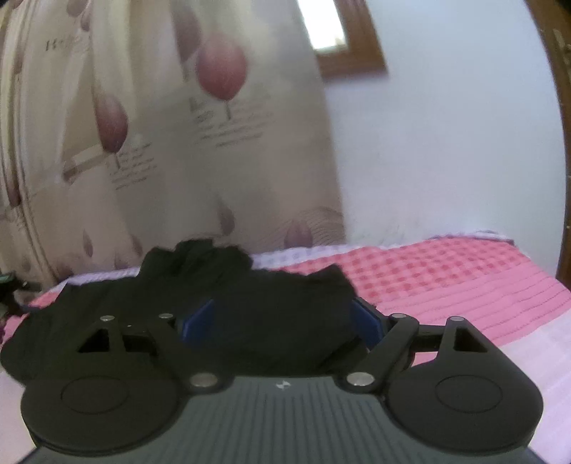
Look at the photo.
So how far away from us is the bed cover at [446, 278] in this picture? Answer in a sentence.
The estimated depth of the bed cover at [446, 278] from the camera is 32.5 centimetres.
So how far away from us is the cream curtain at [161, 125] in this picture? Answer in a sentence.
The estimated depth of the cream curtain at [161, 125] from the camera is 45.1 centimetres.
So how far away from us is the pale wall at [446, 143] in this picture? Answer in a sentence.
The estimated depth of the pale wall at [446, 143] from the camera is 38.5 centimetres.
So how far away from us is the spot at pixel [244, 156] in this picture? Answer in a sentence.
The estimated depth of the spot at pixel [244, 156] from the camera is 43.4 centimetres.
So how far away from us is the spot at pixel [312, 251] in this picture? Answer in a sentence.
The estimated depth of the spot at pixel [312, 251] from the camera is 48.6 centimetres.
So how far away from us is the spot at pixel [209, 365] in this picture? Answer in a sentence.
The estimated depth of the spot at pixel [209, 365] from the camera is 6.2 centimetres.
